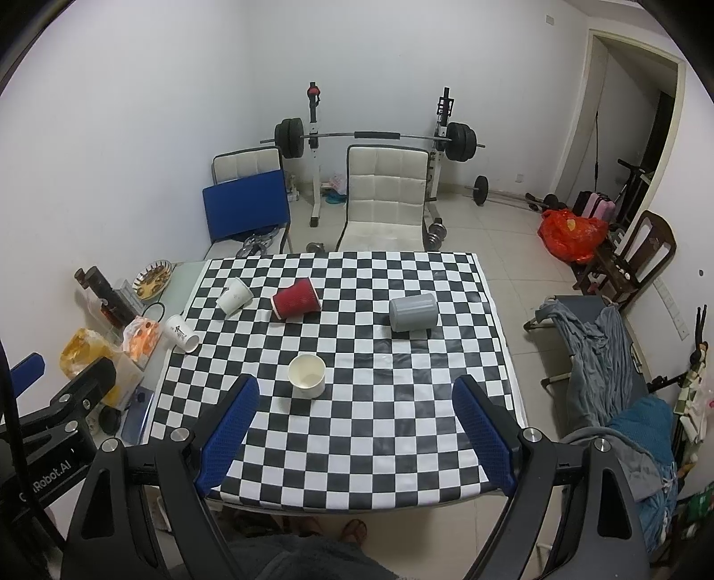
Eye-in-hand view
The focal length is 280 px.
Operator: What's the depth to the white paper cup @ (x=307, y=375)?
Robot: 534 mm
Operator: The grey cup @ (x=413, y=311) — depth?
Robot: 623 mm
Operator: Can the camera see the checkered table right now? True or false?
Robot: true
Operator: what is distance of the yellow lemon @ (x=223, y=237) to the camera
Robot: not in this picture
